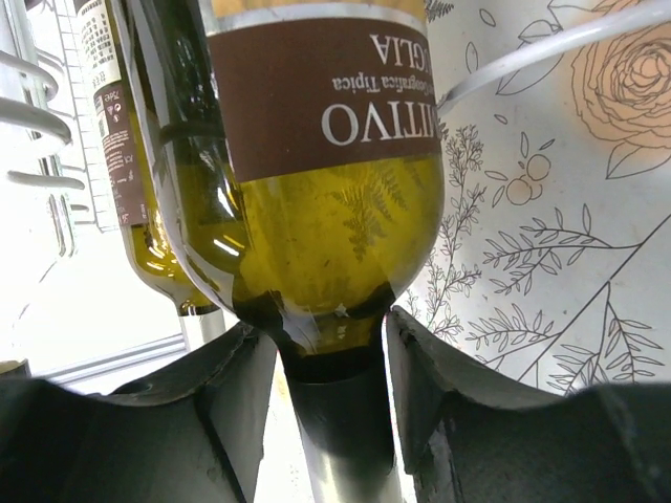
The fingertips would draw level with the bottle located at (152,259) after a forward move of 8.4 cm.
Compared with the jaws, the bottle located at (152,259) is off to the left.
